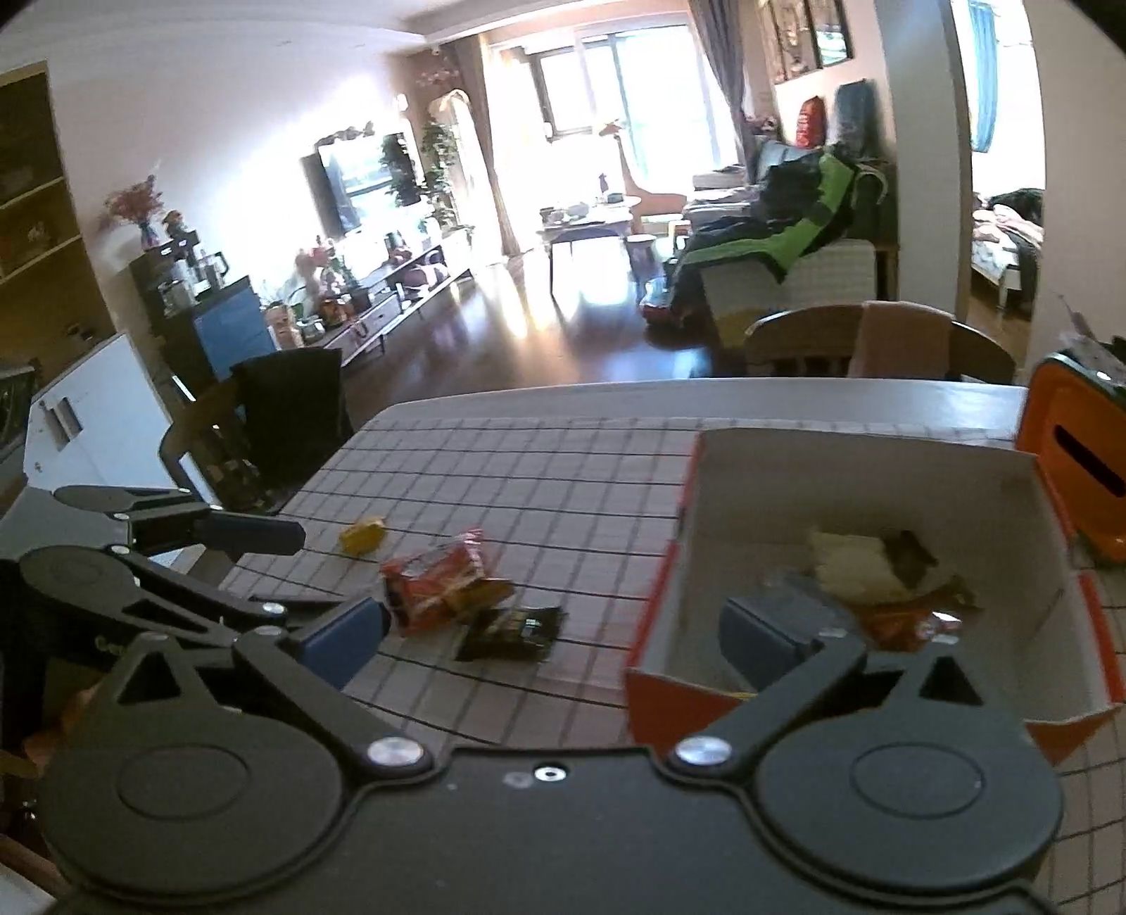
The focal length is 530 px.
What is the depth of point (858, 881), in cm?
3.3
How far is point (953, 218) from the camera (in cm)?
140.2
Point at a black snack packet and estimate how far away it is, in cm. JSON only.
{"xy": [514, 633], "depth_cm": 34.9}
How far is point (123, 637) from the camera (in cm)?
9.9
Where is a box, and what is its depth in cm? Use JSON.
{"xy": [983, 509], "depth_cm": 29.9}
